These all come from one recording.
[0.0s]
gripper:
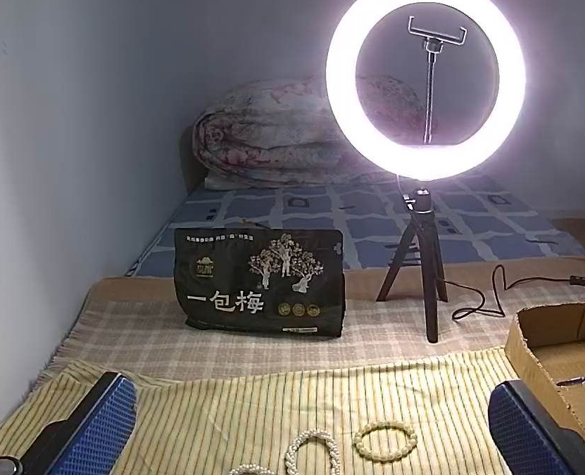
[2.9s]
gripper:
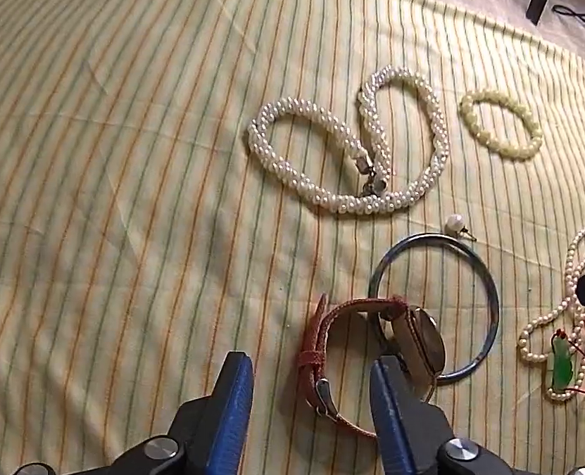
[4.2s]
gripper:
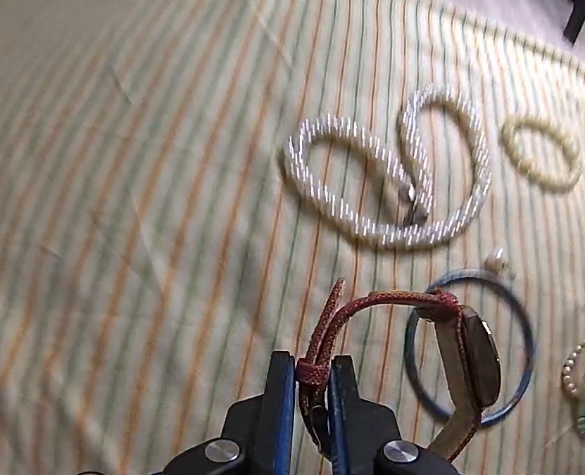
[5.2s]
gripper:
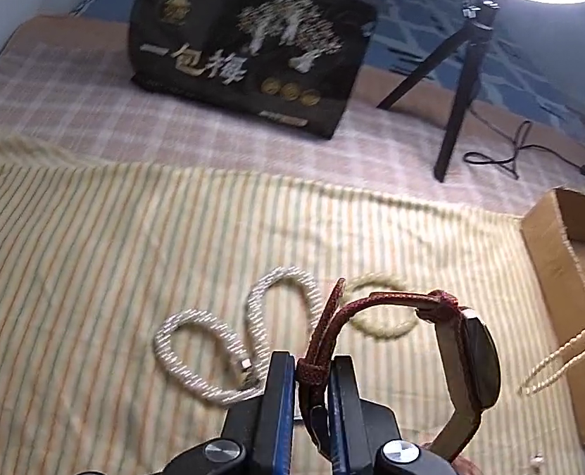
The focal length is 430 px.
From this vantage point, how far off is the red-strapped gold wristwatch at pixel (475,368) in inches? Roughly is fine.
4
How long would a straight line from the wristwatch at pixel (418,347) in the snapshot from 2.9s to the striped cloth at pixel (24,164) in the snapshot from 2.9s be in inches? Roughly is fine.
8
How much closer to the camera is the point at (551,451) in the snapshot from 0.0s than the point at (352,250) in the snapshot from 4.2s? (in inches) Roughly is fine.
5
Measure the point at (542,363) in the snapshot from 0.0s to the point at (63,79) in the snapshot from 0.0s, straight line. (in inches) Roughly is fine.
32
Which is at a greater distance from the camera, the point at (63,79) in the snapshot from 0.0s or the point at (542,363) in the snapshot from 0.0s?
point at (63,79) in the snapshot from 0.0s
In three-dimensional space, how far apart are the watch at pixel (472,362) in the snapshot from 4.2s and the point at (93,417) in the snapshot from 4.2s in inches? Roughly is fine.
5
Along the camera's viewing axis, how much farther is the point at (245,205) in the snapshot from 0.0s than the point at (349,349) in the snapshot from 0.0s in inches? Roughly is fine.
25
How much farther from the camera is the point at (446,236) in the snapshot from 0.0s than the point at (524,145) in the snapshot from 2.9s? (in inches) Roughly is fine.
27
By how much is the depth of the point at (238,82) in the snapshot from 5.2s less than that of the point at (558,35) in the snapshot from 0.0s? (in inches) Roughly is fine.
45
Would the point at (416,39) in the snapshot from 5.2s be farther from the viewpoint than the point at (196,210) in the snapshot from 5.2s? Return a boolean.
True
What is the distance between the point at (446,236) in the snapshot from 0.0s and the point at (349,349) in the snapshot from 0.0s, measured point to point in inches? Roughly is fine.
20
